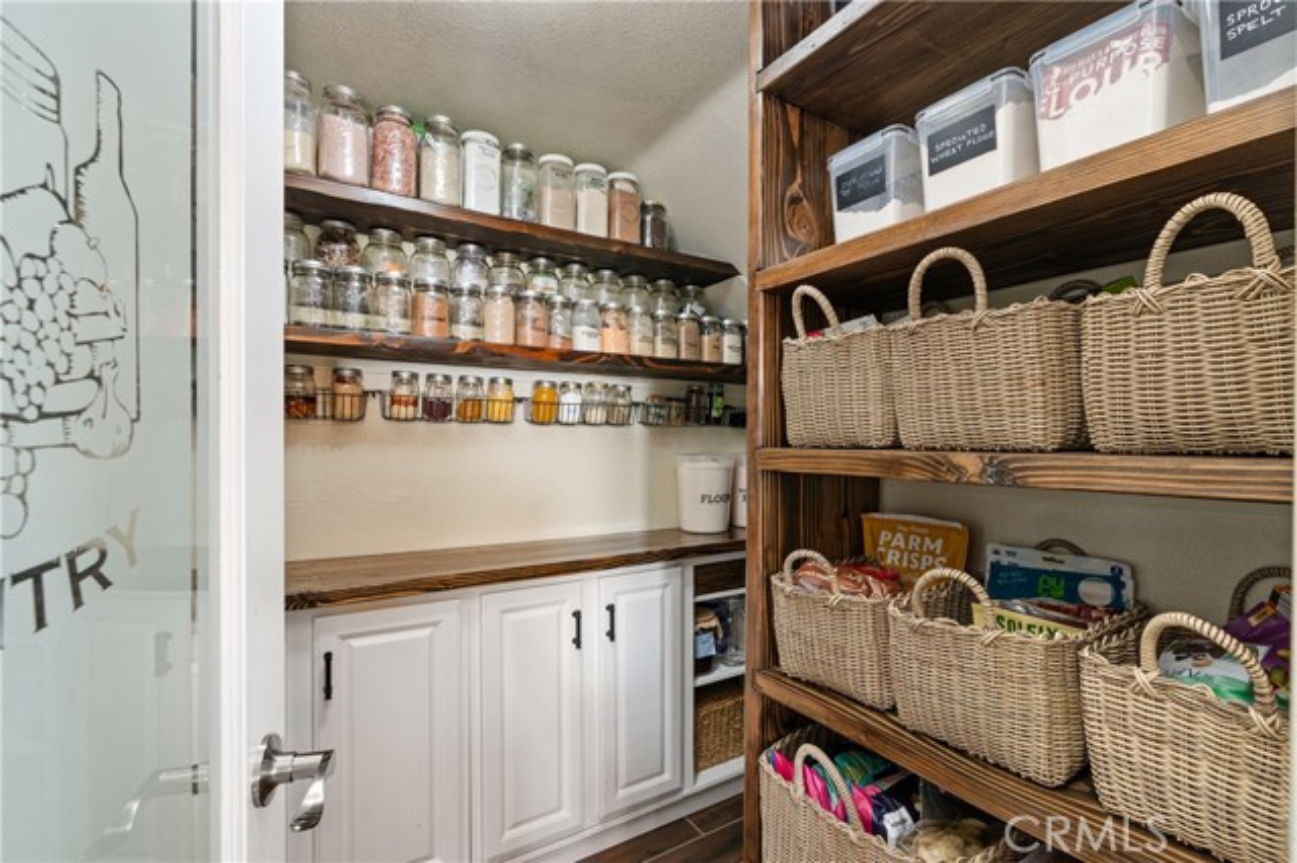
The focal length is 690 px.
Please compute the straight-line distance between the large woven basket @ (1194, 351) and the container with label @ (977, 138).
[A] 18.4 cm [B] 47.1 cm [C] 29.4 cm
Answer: [B] 47.1 cm
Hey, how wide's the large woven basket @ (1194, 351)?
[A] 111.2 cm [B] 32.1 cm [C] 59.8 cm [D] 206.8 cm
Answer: [B] 32.1 cm
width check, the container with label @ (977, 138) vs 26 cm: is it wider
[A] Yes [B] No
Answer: [B] No
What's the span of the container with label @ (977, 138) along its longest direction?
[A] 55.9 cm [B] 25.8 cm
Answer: [B] 25.8 cm
